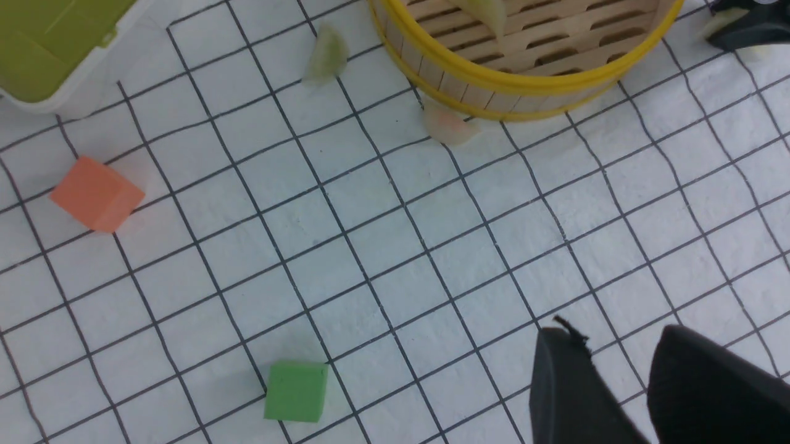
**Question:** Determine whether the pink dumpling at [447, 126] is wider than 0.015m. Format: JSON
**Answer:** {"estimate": true}

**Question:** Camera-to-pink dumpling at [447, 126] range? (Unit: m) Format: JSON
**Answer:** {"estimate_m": 0.414}

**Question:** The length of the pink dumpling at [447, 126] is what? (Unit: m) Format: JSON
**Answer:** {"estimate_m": 0.041}

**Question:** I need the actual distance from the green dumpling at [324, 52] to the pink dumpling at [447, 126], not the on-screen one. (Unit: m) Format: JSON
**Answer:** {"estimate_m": 0.108}

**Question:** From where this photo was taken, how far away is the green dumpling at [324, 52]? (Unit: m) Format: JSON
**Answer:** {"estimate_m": 0.419}

